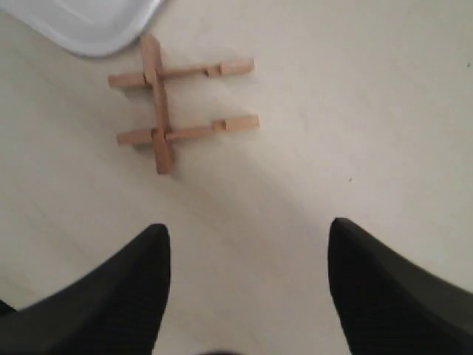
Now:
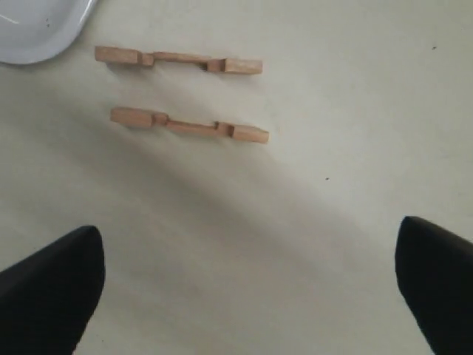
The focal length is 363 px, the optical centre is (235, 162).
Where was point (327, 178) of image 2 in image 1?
[350, 179]
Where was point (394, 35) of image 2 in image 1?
[426, 50]
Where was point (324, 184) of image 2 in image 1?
[345, 185]
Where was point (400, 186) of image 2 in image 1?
[422, 195]
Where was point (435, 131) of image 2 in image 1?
[461, 145]
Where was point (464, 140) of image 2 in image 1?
out of view
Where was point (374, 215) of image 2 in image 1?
[393, 221]
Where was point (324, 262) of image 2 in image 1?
hidden
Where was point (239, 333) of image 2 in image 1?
[251, 317]
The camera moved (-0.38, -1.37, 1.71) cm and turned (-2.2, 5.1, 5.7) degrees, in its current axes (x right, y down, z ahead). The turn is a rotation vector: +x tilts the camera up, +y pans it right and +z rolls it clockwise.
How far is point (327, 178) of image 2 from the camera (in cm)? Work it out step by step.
Match in image 1: (350, 179)
Lens distortion: small
Without the rotation = (350, 179) rotated by (2.2, -5.1, -5.7) degrees = (316, 155)
Shift in y = 155 - 178 = -23 px
Pixels from centre = 155 - 162 = -7 px
Depth = (focal length * move down - pixels from centre * move ahead) / shift = (363 * (-1.37) - (-7) * 1.71) / (-23) = (-497.31 - (-11.97)) / (-23) = -485.34 / (-23) = 21.1 cm
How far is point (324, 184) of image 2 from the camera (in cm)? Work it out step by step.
Match in image 1: (345, 185)
Lens distortion: small
Without the rotation = (345, 185) rotated by (2.2, -5.1, -5.7) degrees = (312, 161)
Shift in y = 161 - 184 = -23 px
Pixels from centre = 161 - 162 = -1 px
Depth = (focal length * move down - pixels from centre * move ahead) / shift = (363 * (-1.37) - (-1) * 1.71) / (-23) = (-497.31 - (-1.71)) / (-23) = -495.6 / (-23) = 21.5 cm
